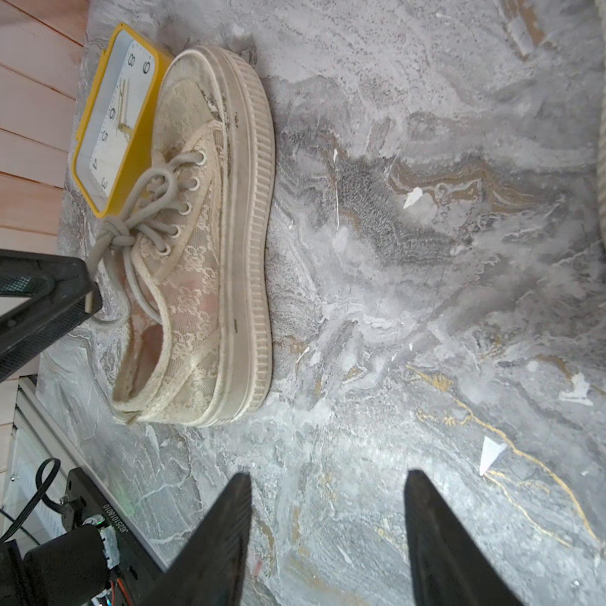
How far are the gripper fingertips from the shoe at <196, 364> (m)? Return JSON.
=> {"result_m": 0.131}
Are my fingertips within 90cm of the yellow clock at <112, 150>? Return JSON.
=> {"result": true}
